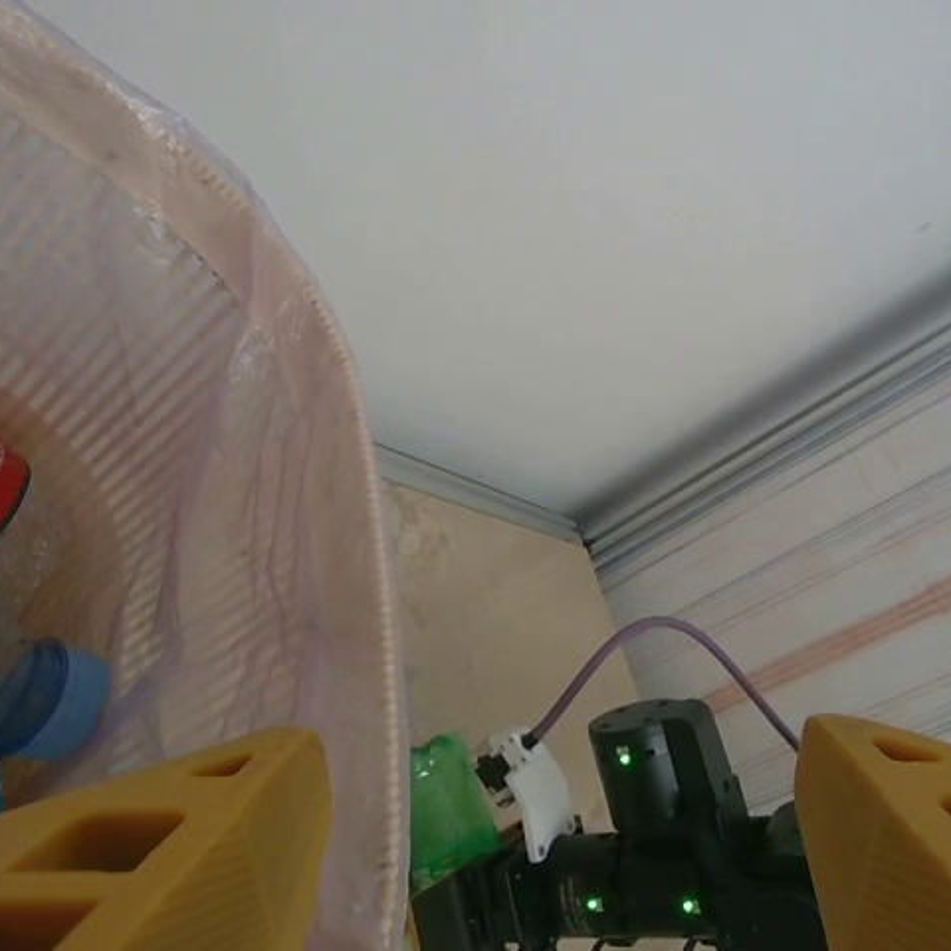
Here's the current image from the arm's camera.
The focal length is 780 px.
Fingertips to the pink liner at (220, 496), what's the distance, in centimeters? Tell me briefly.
Close to 15.1 cm.
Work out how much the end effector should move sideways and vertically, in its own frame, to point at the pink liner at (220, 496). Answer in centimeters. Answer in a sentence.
Move the gripper 9.2 cm left and 2.7 cm down.
